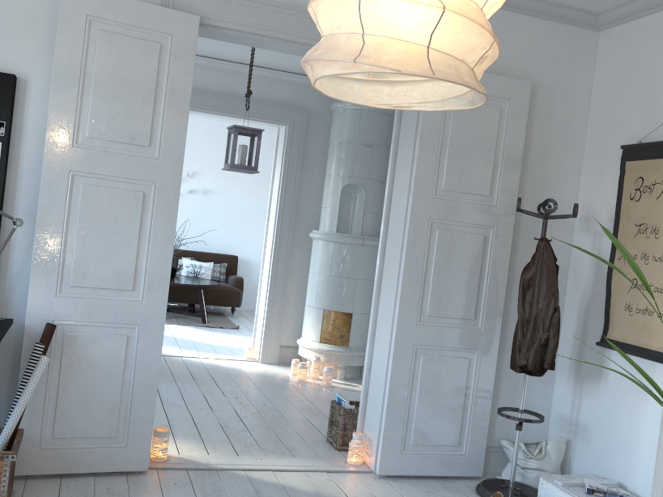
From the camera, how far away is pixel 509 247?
423 cm

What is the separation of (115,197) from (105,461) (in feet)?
4.31

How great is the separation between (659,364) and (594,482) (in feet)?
2.26

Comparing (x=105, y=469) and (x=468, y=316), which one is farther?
(x=468, y=316)

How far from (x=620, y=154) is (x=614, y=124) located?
0.20m

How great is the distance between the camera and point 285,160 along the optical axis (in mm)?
6914

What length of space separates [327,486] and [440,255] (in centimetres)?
141

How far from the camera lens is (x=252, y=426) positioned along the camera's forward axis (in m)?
4.75

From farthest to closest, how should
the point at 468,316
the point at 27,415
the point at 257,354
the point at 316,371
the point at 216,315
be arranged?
the point at 216,315 → the point at 257,354 → the point at 316,371 → the point at 468,316 → the point at 27,415

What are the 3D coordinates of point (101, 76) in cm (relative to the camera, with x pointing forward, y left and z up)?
(339, 110, 82)

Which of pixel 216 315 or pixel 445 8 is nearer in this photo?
pixel 445 8

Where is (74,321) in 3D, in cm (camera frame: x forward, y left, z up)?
(343, 124, -35)

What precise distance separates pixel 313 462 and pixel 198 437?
751mm

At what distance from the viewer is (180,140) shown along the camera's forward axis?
11.8 ft

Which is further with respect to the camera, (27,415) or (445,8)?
(27,415)

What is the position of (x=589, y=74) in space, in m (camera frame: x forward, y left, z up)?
(4.43, -1.57, 1.06)

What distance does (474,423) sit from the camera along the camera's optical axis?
166 inches

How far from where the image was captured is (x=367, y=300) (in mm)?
6669

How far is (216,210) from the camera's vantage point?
1076cm

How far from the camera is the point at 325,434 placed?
4795mm

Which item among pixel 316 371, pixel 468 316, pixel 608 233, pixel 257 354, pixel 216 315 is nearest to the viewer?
pixel 608 233

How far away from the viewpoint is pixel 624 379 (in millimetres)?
3926

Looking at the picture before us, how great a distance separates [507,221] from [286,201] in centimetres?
311
